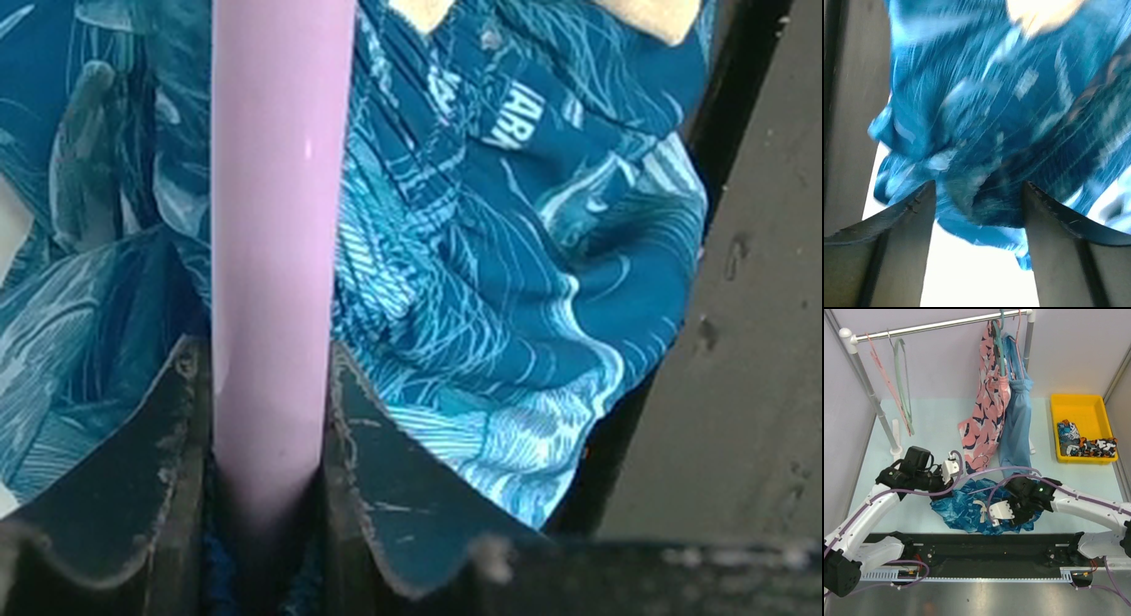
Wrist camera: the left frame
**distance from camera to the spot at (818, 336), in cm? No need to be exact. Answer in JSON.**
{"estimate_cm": 33}

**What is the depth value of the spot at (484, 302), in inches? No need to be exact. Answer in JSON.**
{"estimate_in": 8}

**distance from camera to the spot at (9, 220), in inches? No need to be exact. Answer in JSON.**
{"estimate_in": 11}

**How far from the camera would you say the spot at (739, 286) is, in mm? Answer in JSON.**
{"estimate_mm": 325}

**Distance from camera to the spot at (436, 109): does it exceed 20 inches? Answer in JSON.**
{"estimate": false}

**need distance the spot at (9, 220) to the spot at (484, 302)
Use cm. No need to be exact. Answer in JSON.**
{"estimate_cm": 15}

